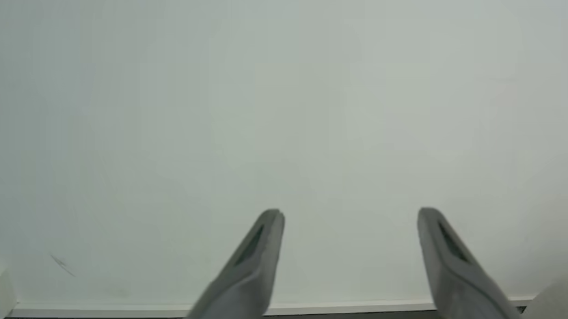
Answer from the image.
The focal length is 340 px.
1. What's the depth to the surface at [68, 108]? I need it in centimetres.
60.0 centimetres
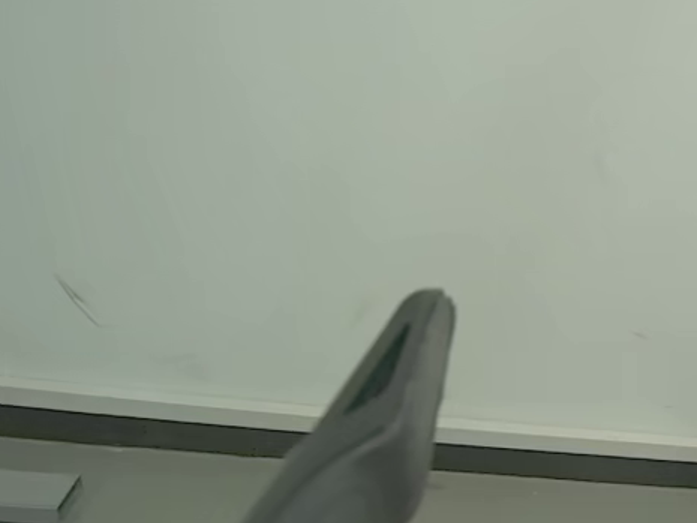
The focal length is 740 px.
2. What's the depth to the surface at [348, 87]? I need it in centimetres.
64.6 centimetres
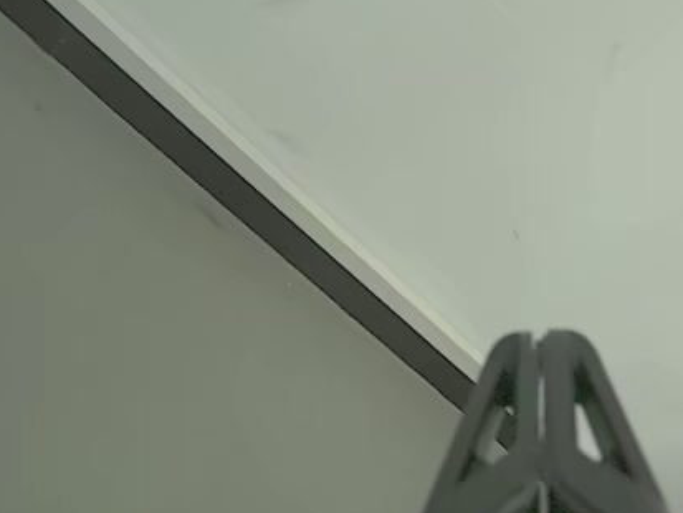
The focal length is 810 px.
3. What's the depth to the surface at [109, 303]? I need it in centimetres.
67.9 centimetres
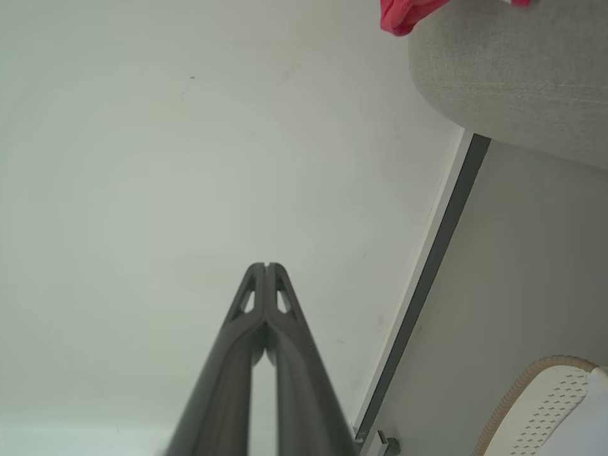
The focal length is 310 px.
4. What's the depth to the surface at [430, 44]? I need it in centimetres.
30.4 centimetres
